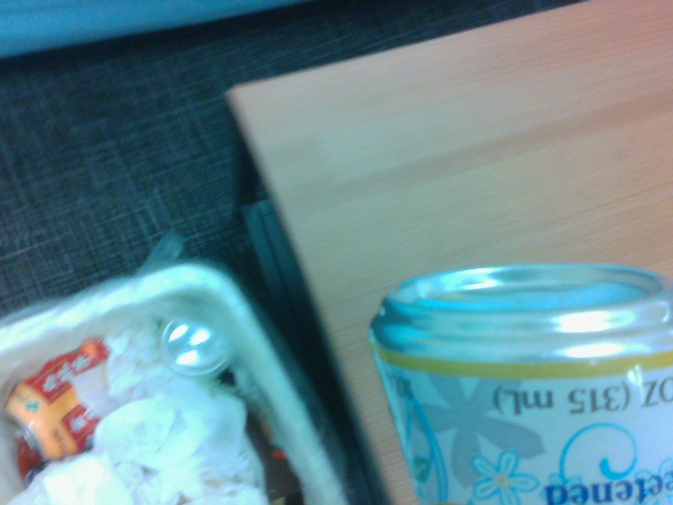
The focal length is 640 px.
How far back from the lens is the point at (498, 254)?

The camera is 38.0 centimeters from the point at (498, 254).

